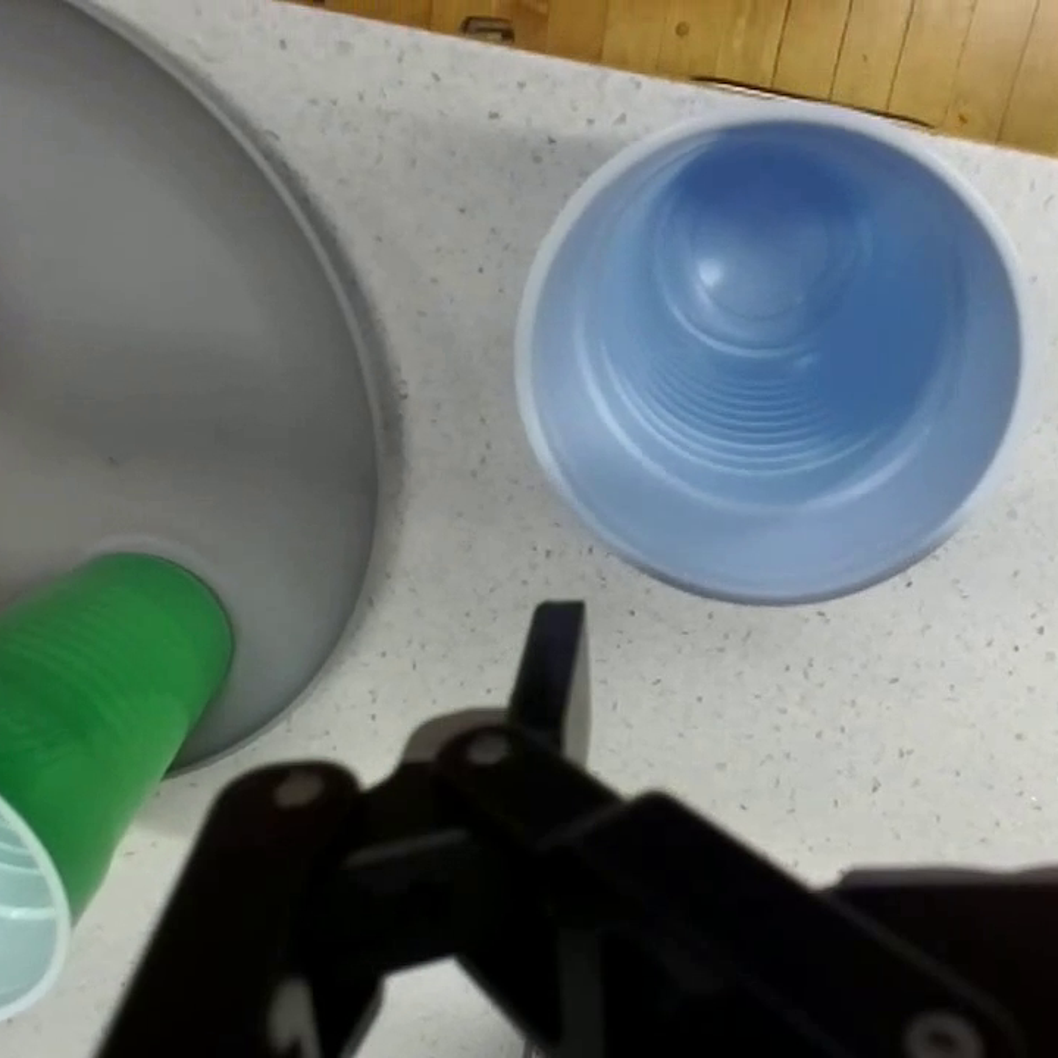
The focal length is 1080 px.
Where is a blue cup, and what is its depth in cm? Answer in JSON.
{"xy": [773, 321], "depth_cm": 30.2}
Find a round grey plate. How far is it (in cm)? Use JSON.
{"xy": [87, 384], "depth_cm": 32.4}
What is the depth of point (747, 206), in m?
0.29
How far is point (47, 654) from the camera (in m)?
0.28
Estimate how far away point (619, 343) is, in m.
0.25
